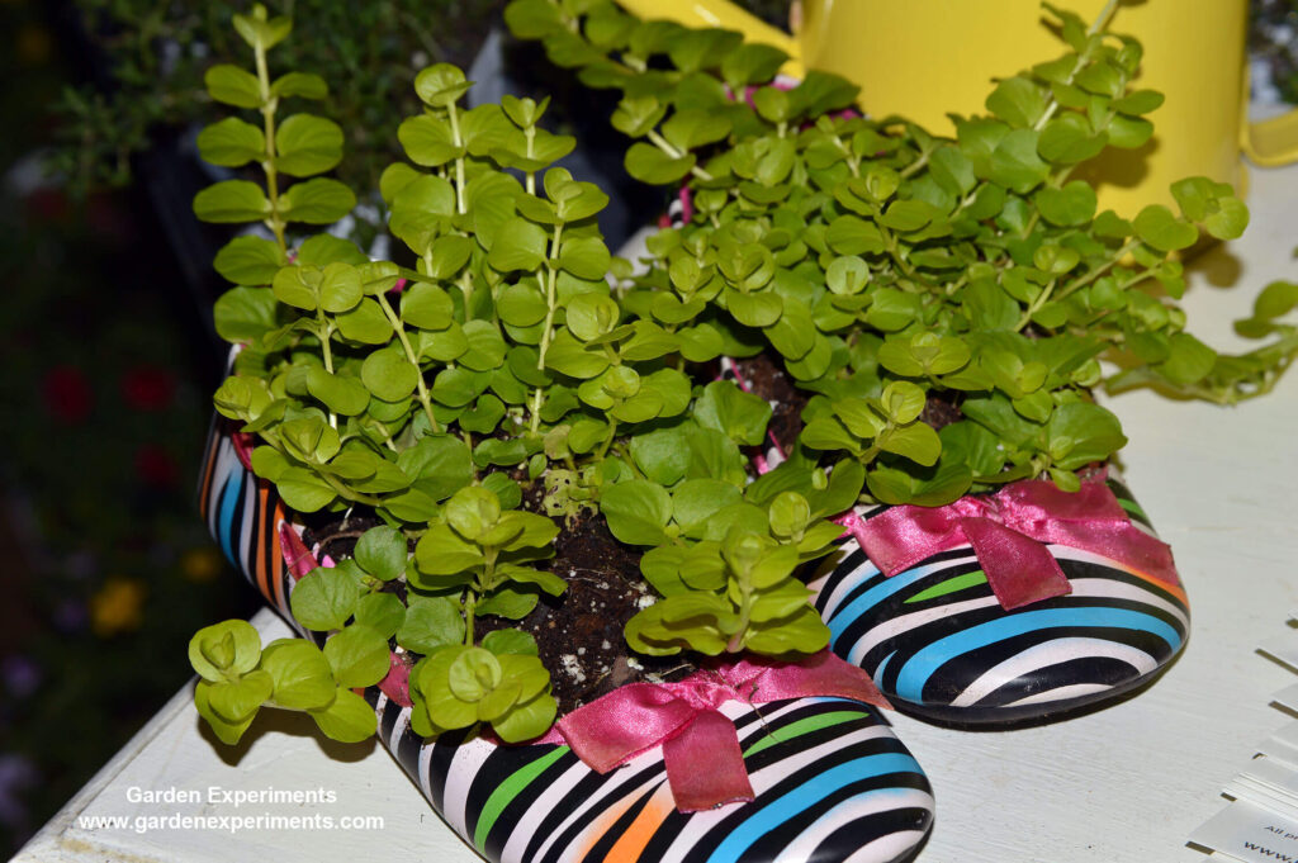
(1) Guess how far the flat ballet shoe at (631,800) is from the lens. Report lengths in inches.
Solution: Roughly 16.2 in
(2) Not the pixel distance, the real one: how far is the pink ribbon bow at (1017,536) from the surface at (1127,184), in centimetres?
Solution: Roughly 15.3 cm
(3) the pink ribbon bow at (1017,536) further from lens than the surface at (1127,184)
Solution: No
